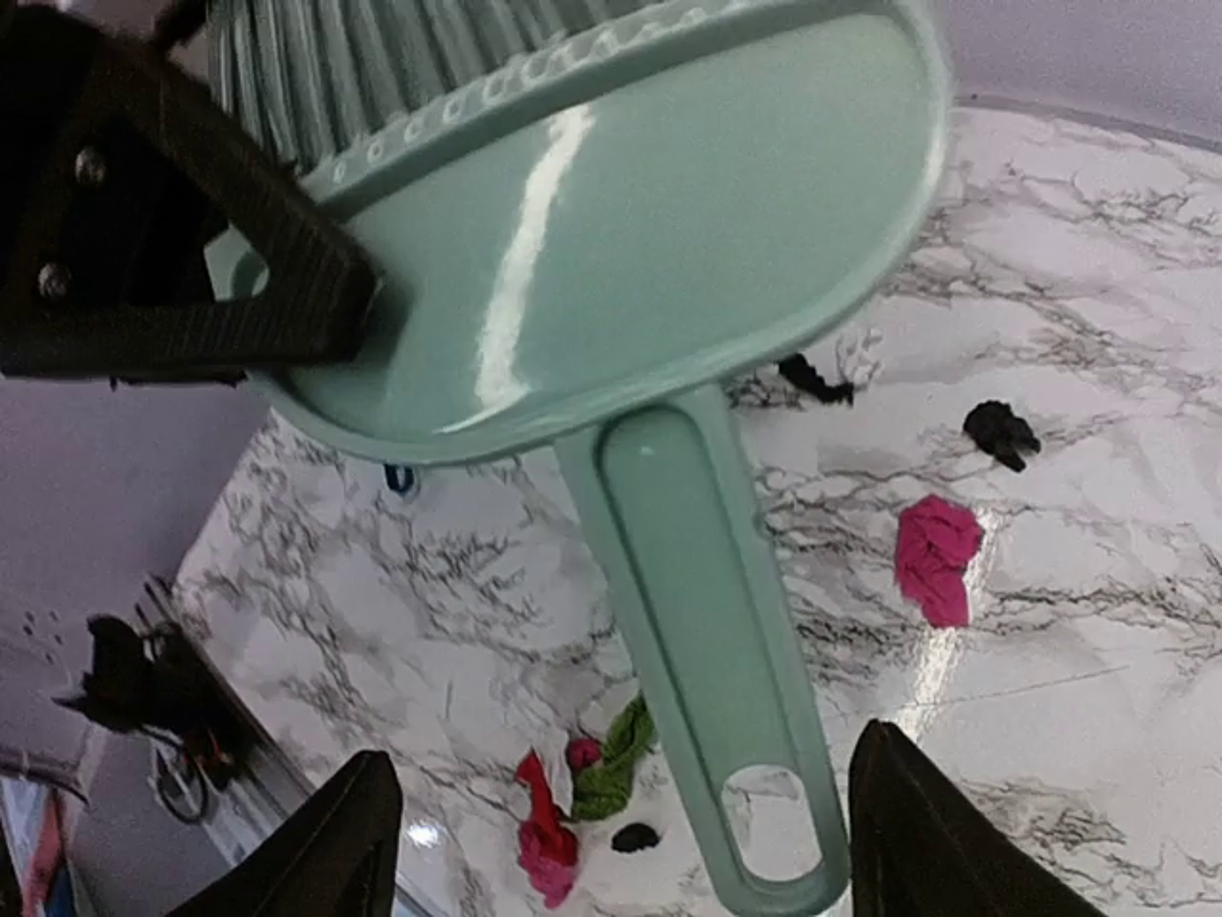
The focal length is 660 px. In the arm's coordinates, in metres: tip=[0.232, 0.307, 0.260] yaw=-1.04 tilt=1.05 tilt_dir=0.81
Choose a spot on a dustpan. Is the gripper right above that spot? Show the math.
Dustpan: at (613, 205)
Spot straight below the gripper: (813, 784)
Offset right in the picture ≈ 0.023 m, after correcting for the viewing angle (in raw pixels, the point is left of the landing spot)
Offset up in the picture ≈ 0.069 m
Picture right, in the arm's axes = (cos(yaw), sin(yaw)) = (cos(-1.04), sin(-1.04)) = (0.506, -0.862)
Picture up, in the arm's axes = (-sin(yaw), cos(yaw)) = (0.862, 0.506)
Move = offset right × picture right + offset up × picture up = 0.023 × (0.506, -0.862) + 0.069 × (0.862, 0.506) = (0.071, 0.015) m
Target = tip + move = (0.232, 0.307) + (0.071, 0.015) = (0.303, 0.322) m
Length of the move = √(0.071² + 0.015²) = 0.073 m
Lined up (within 0.02 m)? 0.073 ≥ 0.02, so no
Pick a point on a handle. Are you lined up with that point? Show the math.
Handle: at (659, 476)
Spot straight below the gripper: (813, 784)
Offset right in the picture ≈ 0.020 m, after correcting for the viewing angle (in raw pixels, the point is left of the landing spot)
Offset up in the picture ≈ 0.037 m
Picture right, in the arm's axes = (cos(yaw), sin(yaw)) = (cos(-1.04), sin(-1.04)) = (0.506, -0.862)
Picture up, in the arm's axes = (-sin(yaw), cos(yaw)) = (0.862, 0.506)
Move = offset right × picture right + offset up × picture up = 0.020 × (0.506, -0.862) + 0.037 × (0.862, 0.506) = (0.042, 0.001) m
Target = tip + move = (0.232, 0.307) + (0.042, 0.001) = (0.274, 0.308) m
Length of the move = √(0.042² + 0.001²) = 0.042 m
Lined up (within 0.02 m)? 0.042 ≥ 0.02, so no
